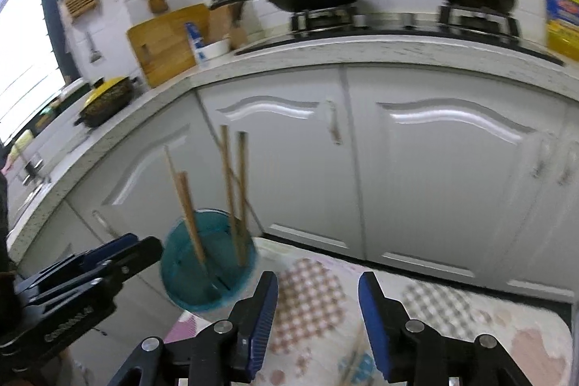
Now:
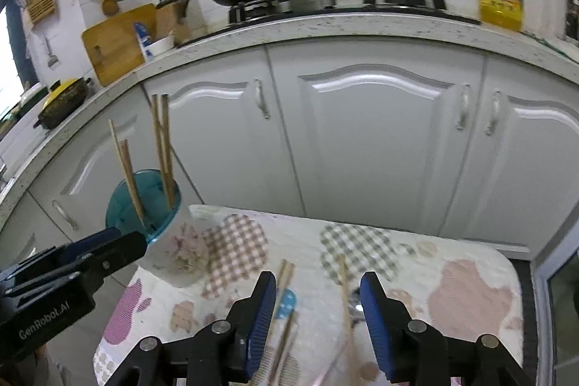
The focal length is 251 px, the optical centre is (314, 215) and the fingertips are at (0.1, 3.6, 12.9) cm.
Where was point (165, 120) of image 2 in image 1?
[240, 169]
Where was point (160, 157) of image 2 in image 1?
[231, 202]
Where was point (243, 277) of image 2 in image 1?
[317, 335]
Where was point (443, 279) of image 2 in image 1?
[512, 349]
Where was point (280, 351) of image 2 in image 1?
out of view
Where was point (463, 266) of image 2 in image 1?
[531, 335]
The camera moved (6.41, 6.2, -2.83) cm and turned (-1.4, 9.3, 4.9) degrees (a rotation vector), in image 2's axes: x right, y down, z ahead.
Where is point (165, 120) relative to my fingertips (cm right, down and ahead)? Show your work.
Same point in image 1: (240, 169)
Lens distortion: too large to triangulate
Estimated depth ≈ 22.7 cm
Right of the camera ≈ -16.5 cm
Down from the camera ≈ -10.6 cm
Offset = (right, down, depth) - fingertips = (-16.5, -10.6, 22.7) - (0.1, 3.6, 12.9) = (-16.6, -14.2, 9.8) cm
Between the fingers? no
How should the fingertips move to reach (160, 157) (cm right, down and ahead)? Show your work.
Same point in image 1: (231, 202)
Lens distortion: too large to triangulate
Estimated depth ≈ 27.1 cm
Right of the camera ≈ -19.7 cm
Down from the camera ≈ -7.5 cm
Offset = (right, down, depth) - fingertips = (-19.7, -7.5, 27.1) - (0.1, 3.6, 12.9) = (-19.8, -11.1, 14.2) cm
Between the fingers? no
